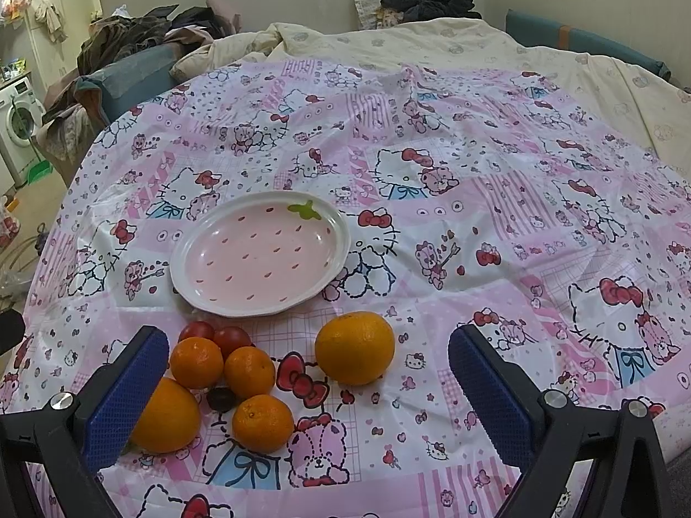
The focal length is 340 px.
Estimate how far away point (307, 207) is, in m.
0.41
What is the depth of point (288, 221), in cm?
42.0
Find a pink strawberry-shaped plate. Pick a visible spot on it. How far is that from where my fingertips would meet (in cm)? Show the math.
Where the fingertips would meet: pixel (311, 325), depth ≈ 12.9 cm
Pink strawberry-shaped plate: pixel (190, 273), depth ≈ 35.9 cm
Forward = object depth − fingertip depth = 35.9 − 12.9 = 23.0 cm
Right of the fingertips ≈ -13.1 cm
Down from the fingertips ≈ 0.9 cm
Straight-line distance = √(forward² + right² + down²) = √(23.0² + (-13.1)² + 0.9²) = 26.5 cm
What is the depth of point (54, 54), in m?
2.13
